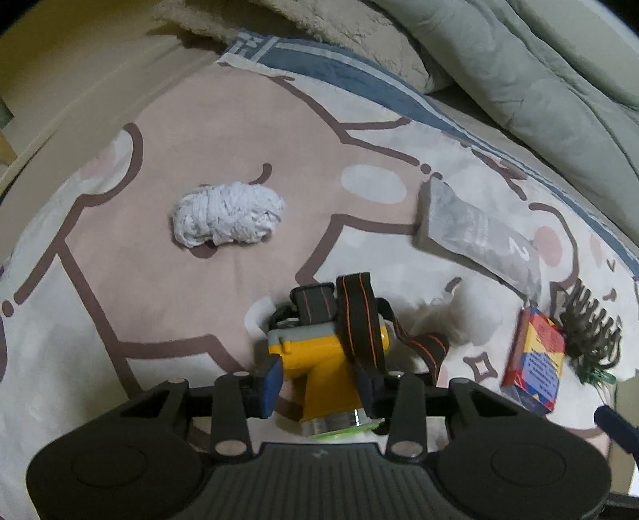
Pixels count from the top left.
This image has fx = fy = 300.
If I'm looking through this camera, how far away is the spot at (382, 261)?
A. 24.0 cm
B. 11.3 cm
A
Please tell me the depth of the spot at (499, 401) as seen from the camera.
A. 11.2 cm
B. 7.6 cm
B
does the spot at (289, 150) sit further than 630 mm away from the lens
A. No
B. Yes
A
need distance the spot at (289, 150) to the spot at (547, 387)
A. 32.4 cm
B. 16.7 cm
A
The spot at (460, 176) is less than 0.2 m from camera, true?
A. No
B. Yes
A
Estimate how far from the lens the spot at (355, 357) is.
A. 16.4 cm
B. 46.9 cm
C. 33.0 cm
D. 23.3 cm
A
